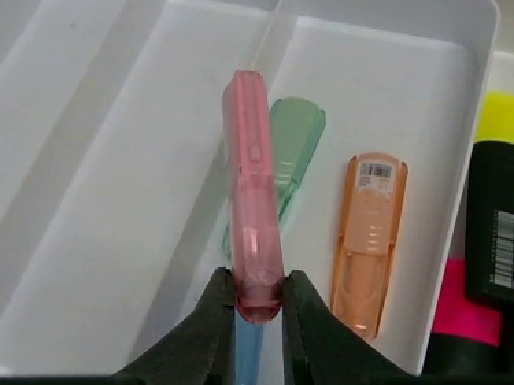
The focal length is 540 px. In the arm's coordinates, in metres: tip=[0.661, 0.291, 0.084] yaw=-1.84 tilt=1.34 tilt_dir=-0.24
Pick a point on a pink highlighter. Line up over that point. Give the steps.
Pink highlighter: at (257, 252)
Spot straight below the gripper: (261, 282)
Gap right in the picture ≈ 0.000 m
Gap up in the picture ≈ 0.003 m
Picture right, in the arm's axes = (cos(yaw), sin(yaw)) = (cos(-1.84), sin(-1.84)) = (-0.266, -0.964)
Picture up, in the arm's axes = (-sin(yaw), cos(yaw)) = (0.964, -0.266)
Move = gap right × picture right + gap up × picture up = 0.000 × (-0.266, -0.964) + 0.003 × (0.964, -0.266) = (0.003, -0.001) m
Target = tip + move = (0.661, 0.291) + (0.003, -0.001) = (0.664, 0.290) m
Distance to move = √(0.003² + (-0.001)²) = 0.003 m
Lined up before moving (within 0.02 m)? 0.003 < 0.02, so yes
